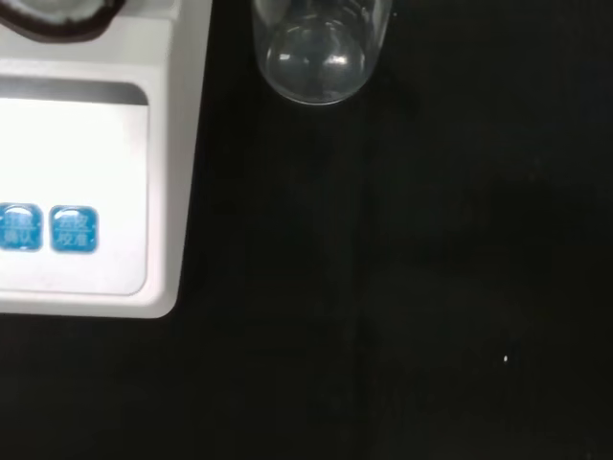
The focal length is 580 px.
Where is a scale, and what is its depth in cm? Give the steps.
Pixel: (99, 114)
Edge pixels: (105, 32), (105, 315)
Apparent size = 315 - 32 = 283 px
Physical size ≈ 8.5 cm
Depth = focal length · physical size / apparent size = 580 · 8.5 / 283 = 17.4 cm
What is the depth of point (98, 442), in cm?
18.5
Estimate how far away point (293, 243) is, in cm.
21.1
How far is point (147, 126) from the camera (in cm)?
17.1
